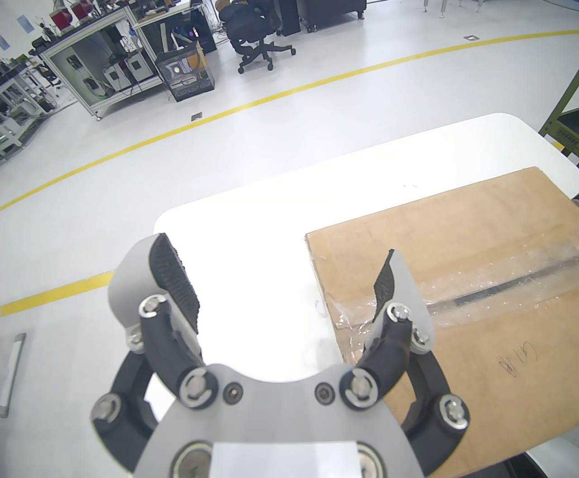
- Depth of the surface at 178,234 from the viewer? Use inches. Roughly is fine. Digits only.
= 21
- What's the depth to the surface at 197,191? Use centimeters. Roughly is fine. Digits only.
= 153
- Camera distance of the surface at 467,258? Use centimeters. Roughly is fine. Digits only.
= 21
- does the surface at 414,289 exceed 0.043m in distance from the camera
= yep
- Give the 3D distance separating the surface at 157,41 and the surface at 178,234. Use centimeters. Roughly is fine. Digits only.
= 291
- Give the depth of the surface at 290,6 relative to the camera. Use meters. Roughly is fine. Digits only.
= 2.54
